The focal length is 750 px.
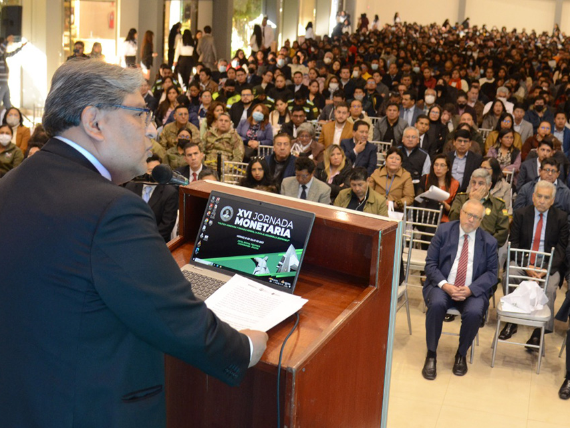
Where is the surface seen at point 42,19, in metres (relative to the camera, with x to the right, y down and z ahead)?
(-4.37, -3.50, 13.60)

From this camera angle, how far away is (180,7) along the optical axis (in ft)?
65.6

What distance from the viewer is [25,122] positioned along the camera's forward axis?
44.7 feet

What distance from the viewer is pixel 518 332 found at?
571 centimetres

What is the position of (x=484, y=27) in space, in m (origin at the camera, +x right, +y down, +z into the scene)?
(8.90, -8.35, 33.26)

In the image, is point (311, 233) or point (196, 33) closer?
point (311, 233)

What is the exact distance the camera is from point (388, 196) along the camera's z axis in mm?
7012

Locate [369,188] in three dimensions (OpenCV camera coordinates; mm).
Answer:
(696, -205, 6120)

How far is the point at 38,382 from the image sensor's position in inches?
60.4

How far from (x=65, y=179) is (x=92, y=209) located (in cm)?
11

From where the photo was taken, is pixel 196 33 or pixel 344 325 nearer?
pixel 344 325

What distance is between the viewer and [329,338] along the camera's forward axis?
6.47ft

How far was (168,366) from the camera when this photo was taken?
8.07ft

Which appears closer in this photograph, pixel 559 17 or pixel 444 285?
pixel 444 285

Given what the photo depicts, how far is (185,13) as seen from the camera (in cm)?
2031

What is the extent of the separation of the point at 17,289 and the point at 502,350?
4.47 m

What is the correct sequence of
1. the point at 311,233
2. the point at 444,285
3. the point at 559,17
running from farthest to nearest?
the point at 559,17 > the point at 444,285 > the point at 311,233

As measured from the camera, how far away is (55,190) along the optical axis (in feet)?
5.00

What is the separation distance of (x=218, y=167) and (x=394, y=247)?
19.8 feet

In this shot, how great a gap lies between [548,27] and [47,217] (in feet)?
122

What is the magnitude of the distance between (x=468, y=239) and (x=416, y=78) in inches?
387

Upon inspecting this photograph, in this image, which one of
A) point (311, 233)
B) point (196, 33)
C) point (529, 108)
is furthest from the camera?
point (196, 33)

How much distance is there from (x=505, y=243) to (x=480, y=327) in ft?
3.28
